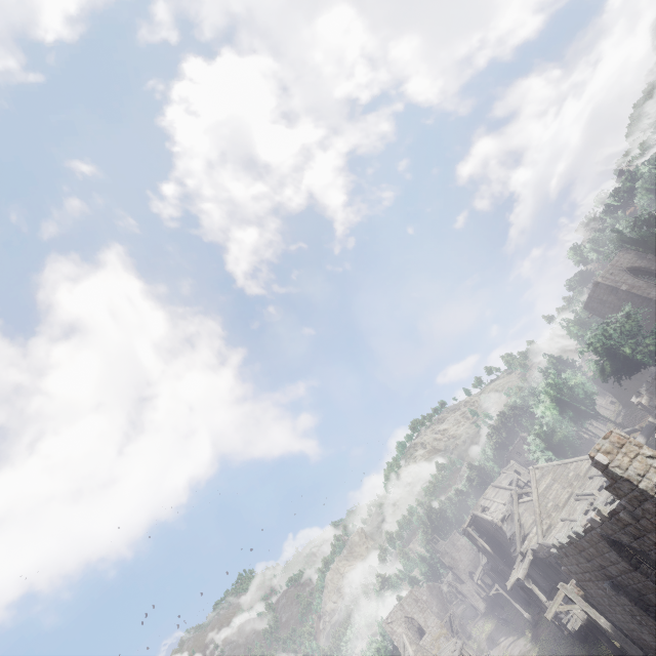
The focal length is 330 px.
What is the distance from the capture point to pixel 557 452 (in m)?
36.3

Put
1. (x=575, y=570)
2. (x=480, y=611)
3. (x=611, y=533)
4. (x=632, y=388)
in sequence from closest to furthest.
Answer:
(x=611, y=533) → (x=575, y=570) → (x=632, y=388) → (x=480, y=611)

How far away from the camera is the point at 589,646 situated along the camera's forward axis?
72.7 ft

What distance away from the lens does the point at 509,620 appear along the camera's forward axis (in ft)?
150

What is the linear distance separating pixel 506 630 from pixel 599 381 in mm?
35523

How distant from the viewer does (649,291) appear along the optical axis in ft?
99.0

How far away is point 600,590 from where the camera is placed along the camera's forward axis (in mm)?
15773

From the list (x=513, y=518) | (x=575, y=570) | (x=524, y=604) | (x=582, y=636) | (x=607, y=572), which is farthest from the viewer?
(x=524, y=604)

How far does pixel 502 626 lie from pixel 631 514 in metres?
53.8

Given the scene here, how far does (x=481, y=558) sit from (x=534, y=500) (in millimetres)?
45800

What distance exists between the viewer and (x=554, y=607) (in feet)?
43.3

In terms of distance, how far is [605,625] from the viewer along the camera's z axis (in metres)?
12.5

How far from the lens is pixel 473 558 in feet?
214

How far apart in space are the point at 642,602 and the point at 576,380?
96.1 ft

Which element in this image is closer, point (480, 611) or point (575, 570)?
point (575, 570)

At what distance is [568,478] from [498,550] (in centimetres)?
2714

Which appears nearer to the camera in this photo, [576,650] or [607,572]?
[607,572]

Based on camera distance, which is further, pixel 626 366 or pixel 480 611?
pixel 480 611

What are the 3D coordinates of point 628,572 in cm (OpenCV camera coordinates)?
(1174, 954, 1280)

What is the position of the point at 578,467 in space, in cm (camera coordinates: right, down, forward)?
(1965, 1097, 2572)

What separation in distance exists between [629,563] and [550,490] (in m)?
14.8

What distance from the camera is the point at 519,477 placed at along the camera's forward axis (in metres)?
43.5

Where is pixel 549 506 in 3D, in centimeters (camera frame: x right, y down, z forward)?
(1680, 1354, 2483)
